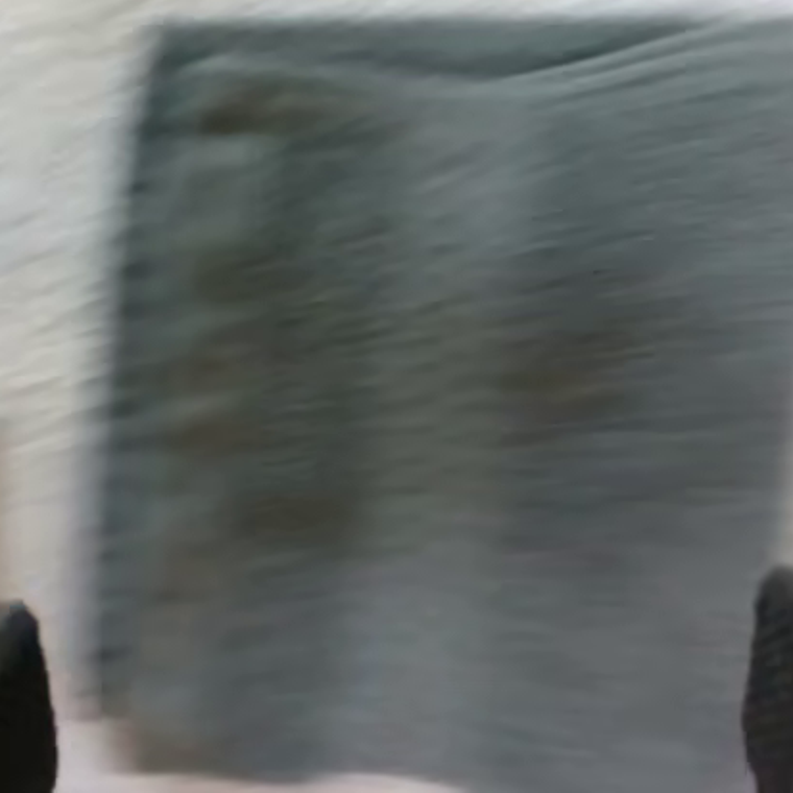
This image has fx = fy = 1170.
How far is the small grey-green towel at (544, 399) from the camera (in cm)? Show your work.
Physical size ≈ 14.3 cm
Endpoints: (116, 377), (792, 413)
Size in pixels = √((792 − 116)² + (413 − 377)²) = 677 px
Distance from the camera = focal length × physical size / size in pixels = 1170 × 14.3 / 677 = 24.7 cm
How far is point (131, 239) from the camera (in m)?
0.261
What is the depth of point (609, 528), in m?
0.243
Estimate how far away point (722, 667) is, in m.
0.240
